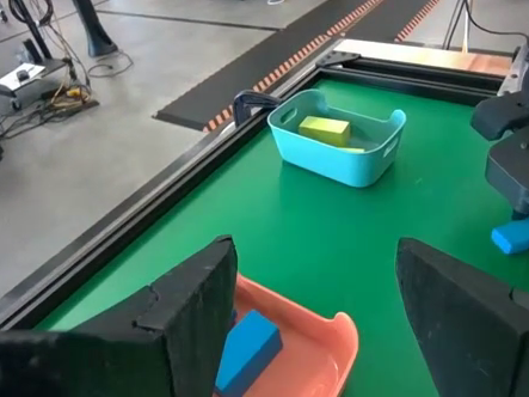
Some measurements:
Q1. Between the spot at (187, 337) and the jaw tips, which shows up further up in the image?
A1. the jaw tips

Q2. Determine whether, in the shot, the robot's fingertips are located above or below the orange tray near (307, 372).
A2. above

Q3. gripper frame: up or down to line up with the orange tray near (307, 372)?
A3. down

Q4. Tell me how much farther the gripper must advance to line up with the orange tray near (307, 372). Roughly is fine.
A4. 13 cm

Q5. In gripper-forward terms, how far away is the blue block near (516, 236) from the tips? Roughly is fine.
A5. 22 cm

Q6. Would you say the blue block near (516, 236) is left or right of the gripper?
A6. right

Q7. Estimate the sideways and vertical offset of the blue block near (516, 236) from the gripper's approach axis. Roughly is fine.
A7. right: 20 cm / down: 11 cm

